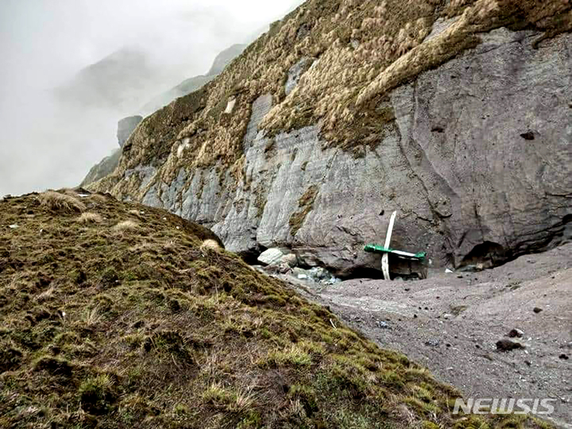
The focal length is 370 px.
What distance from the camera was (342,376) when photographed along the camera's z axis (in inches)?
286

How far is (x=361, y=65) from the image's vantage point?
36219 mm

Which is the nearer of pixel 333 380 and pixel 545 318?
pixel 333 380

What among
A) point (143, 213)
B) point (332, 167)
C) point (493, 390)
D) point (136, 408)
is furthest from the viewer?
point (332, 167)

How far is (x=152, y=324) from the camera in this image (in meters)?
7.84

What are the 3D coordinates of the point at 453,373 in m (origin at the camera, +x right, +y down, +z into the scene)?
(4.79, 4.56, 10.54)

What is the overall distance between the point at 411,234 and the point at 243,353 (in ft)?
62.8

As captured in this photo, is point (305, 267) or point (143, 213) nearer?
point (143, 213)

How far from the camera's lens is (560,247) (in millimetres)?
18703

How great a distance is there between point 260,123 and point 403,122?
20949 mm

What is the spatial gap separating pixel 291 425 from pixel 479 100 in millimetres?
24920

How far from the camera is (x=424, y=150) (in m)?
25.5

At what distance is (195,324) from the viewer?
8266mm

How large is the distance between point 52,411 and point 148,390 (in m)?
1.37

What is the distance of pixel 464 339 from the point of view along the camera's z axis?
1291 centimetres

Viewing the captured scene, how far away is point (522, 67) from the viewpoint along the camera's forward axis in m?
23.5

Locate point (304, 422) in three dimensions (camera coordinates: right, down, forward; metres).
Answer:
(0.30, 3.38, 5.99)

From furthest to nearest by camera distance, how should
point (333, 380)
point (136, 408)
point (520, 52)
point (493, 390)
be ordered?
point (520, 52)
point (493, 390)
point (333, 380)
point (136, 408)

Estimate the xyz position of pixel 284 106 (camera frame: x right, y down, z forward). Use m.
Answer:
(-0.22, -12.15, 41.56)

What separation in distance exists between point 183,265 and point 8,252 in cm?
496

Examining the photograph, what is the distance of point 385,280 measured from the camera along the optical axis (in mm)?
23375

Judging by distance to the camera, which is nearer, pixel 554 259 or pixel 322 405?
pixel 322 405

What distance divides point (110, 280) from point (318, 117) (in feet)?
94.0
